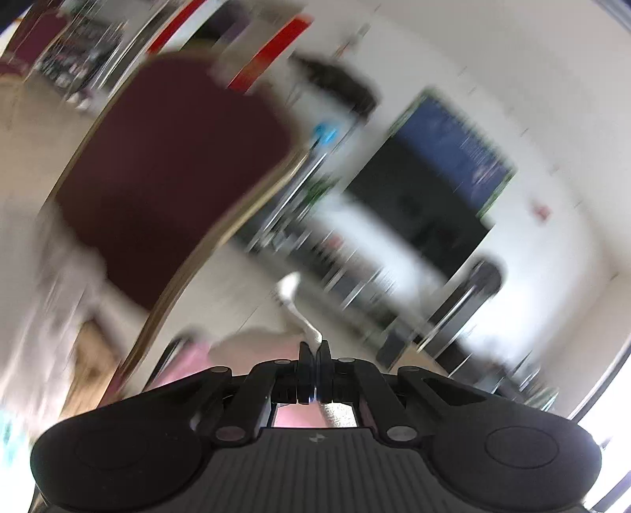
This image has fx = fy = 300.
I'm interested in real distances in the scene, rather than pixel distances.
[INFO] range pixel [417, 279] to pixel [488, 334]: 96.4 centimeters
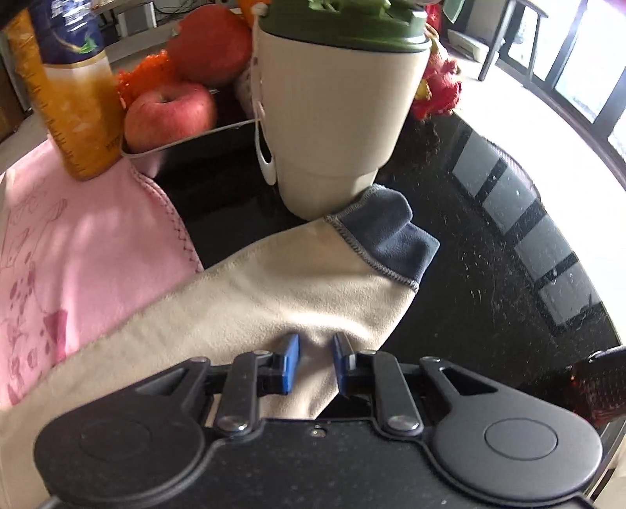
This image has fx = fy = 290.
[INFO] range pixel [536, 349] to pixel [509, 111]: 158.0 centimeters
